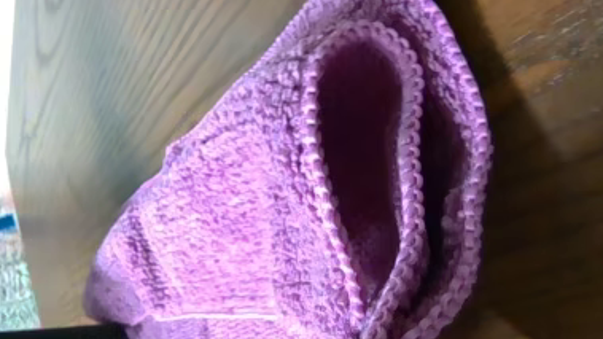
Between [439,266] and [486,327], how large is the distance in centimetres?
2.2

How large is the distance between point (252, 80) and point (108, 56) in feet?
0.676

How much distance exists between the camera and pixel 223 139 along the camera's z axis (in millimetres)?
146

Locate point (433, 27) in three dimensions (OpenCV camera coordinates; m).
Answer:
(0.025, -0.027, 0.096)

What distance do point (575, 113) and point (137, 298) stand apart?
22.5 cm

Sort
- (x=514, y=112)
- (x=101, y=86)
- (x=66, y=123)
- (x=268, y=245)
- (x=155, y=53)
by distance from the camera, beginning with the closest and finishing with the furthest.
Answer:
(x=514, y=112)
(x=268, y=245)
(x=155, y=53)
(x=101, y=86)
(x=66, y=123)

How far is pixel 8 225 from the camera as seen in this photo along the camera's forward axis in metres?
1.118

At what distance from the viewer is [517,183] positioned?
3.53 inches

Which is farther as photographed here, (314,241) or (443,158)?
(314,241)

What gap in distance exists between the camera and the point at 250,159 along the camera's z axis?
137 millimetres

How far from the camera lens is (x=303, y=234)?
0.128 metres

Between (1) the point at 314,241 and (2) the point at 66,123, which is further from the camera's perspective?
(2) the point at 66,123

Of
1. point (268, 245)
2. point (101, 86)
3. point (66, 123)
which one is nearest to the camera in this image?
point (268, 245)

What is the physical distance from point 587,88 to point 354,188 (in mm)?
52

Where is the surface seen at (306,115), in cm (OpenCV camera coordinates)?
(0.1, -1.1, 10.9)

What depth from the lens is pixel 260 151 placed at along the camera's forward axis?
131 millimetres

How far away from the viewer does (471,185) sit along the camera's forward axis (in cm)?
8.9

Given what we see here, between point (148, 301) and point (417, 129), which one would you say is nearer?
point (417, 129)

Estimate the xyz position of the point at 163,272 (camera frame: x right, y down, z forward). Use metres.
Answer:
(-0.056, 0.043, 0.222)

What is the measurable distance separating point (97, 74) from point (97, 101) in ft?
0.061

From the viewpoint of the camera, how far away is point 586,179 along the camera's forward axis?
0.258 ft

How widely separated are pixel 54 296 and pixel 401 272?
2.221ft

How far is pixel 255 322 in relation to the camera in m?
0.169
